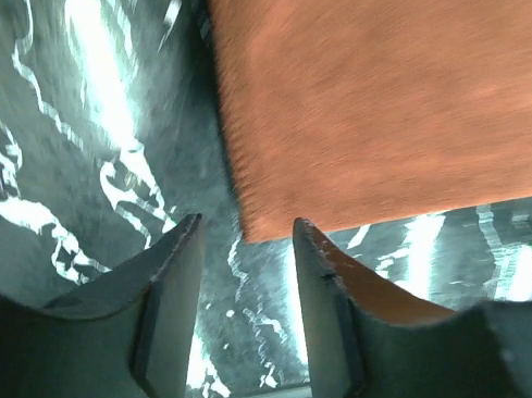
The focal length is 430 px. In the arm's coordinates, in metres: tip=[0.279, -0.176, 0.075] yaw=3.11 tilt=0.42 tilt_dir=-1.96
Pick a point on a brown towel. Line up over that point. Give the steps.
Brown towel: pixel (408, 56)
Where the gripper would land: (233, 168)
Offset right in the picture ≈ 0.075 m
Offset up in the picture ≈ 0.049 m
Picture right, in the arm's axes = (cos(yaw), sin(yaw)) = (cos(3.11), sin(3.11)) = (-1.000, 0.032)
Picture up, in the arm's axes = (-sin(yaw), cos(yaw)) = (-0.032, -1.000)
Move = offset right * picture right + offset up * picture up = 0.075 * (-1.000, 0.032) + 0.049 * (-0.032, -1.000) = (-0.077, -0.047) m
Target = tip + move = (0.279, -0.176) + (-0.077, -0.047) = (0.202, -0.223) m
Distance to move = sqrt((-0.077)^2 + (-0.047)^2) = 0.090 m
Already lined up (within 0.02 m)? 0.090 >= 0.02, so no
